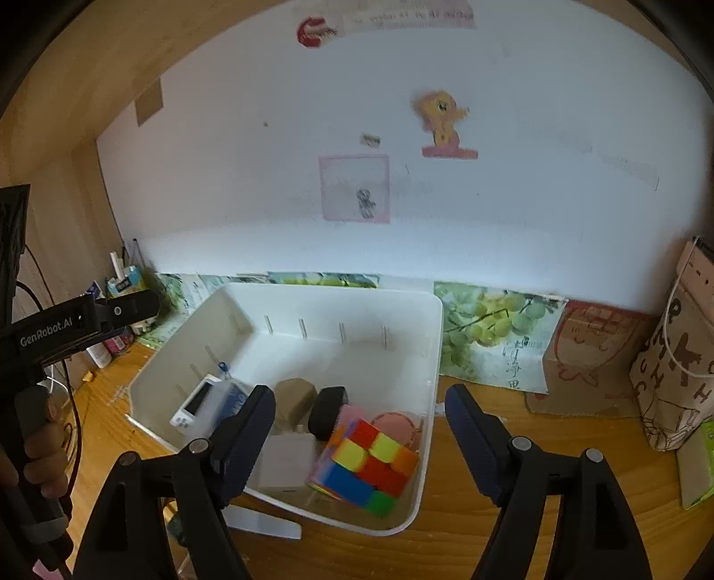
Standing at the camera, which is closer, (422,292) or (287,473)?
(287,473)

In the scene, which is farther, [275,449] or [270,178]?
[270,178]

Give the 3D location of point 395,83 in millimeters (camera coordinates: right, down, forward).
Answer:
(29, -203, 177)

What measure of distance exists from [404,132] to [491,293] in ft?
0.607

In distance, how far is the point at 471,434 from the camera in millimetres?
86

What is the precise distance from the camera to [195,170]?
284 mm

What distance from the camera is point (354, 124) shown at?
212 millimetres

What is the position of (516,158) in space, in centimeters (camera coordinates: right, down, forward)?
(13.6, -13.8, 18.6)

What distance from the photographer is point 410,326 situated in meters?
0.328

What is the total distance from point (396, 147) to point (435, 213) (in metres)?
0.073

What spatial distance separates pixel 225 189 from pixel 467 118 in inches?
11.29

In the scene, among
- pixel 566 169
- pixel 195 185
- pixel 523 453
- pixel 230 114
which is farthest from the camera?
pixel 195 185

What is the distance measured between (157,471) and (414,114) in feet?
0.929

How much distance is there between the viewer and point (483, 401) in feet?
0.910

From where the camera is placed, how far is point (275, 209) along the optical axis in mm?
293

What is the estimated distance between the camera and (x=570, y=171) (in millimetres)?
171

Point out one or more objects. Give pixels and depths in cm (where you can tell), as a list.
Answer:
- paper bag (678, 366)
- white charger (286, 462): 21.6 cm
- white bin (435, 357): 23.1 cm
- tabletop (462, 526): 17.5 cm

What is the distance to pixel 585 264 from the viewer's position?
0.215 metres
